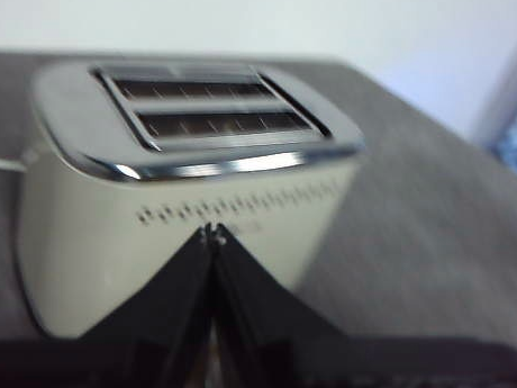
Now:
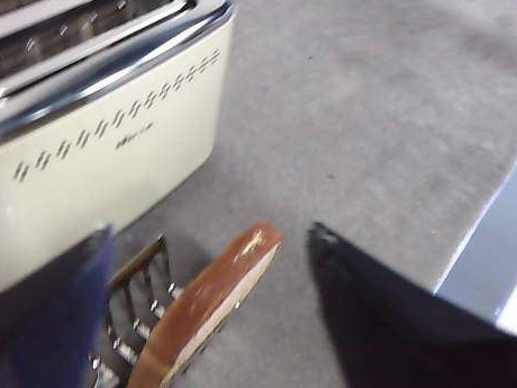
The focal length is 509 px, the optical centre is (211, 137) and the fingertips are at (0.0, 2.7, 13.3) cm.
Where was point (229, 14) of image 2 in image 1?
[356, 158]
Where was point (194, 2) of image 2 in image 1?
[328, 137]
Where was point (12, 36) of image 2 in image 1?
[172, 116]
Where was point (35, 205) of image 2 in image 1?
[140, 251]
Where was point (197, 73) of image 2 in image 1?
[312, 198]
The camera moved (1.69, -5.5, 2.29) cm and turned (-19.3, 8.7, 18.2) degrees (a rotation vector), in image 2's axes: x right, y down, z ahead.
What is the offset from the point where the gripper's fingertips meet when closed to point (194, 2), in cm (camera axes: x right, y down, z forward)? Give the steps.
Same point in image 1: (328, 137)
Lens distortion: small
Without the rotation = (328, 137) rotated by (19.3, -8.7, -18.2) degrees = (220, -63)
Parallax in y = -63 − 2 = -65 px
Pixels from centre = -63 − 137 = -200 px
Depth = (focal length × move down − pixels from centre × move ahead) ÷ parallax = (509 × (-5.5) − (-200) × 2.29) ÷ (-65) = (-2799.5 − (-458)) ÷ (-65) = -2341.5 ÷ (-65) = 36.0 cm
Right of the camera = (x − centre x) × depth ÷ focal length = (194 − 211) × 36.0 ÷ 509 = -1.2 cm
Down from the camera = (y − centre y) × depth ÷ focal length = (2 − 137) × 36.0 ÷ 509 = -9.5 cm
Offset = (right, down, depth) − fingertips = (-1.2, -9.5, 36.0) − (0.0, 2.7, 13.3) = (-1.2, -12.2, 22.7) cm
If I closed now, would that point be between the fingertips? no
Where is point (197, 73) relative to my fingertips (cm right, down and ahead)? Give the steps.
Same point in image 1: (312, 198)
Lens distortion: small
Without the rotation = (312, 198) rotated by (19.3, -8.7, -18.2) degrees = (222, 5)
Parallax in y = 5 − 73 = -68 px
Pixels from centre = 5 − 137 = -132 px
Depth = (focal length × move down − pixels from centre × move ahead) ÷ parallax = (509 × (-5.5) − (-132) × 2.29) ÷ (-68) = (-2799.5 − (-302.28)) ÷ (-68) = -2497.22 ÷ (-68) = 36.7 cm
Right of the camera = (x − centre x) × depth ÷ focal length = (197 − 211) × 36.7 ÷ 509 = -1.0 cm
Down from the camera = (y − centre y) × depth ÷ focal length = (73 − 137) × 36.7 ÷ 509 = -4.6 cm
Offset = (right, down, depth) − fingertips = (-1.0, -4.6, 36.7) − (0.0, 2.7, 13.3) = (-1.0, -7.3, 23.4) cm
If I closed now, would that point be between the fingertips? no
